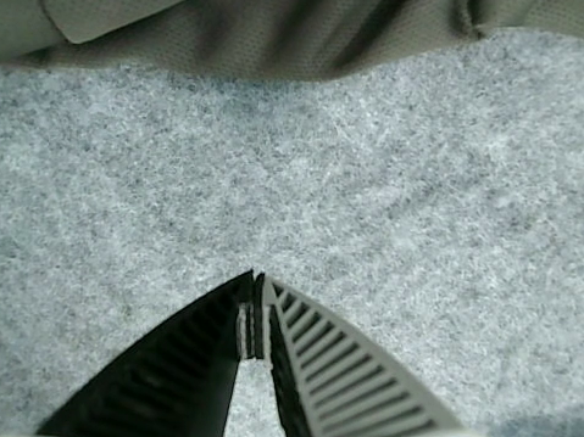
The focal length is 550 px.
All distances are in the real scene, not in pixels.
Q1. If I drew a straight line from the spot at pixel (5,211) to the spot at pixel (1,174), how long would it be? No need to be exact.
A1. about 1 cm

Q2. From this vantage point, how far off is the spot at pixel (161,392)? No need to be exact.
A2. about 9 cm

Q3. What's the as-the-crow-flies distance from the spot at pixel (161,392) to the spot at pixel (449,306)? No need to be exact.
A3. about 11 cm

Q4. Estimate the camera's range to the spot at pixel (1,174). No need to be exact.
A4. about 14 cm

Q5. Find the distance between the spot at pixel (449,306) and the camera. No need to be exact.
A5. about 17 cm

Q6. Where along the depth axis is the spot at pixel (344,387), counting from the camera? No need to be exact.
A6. about 9 cm

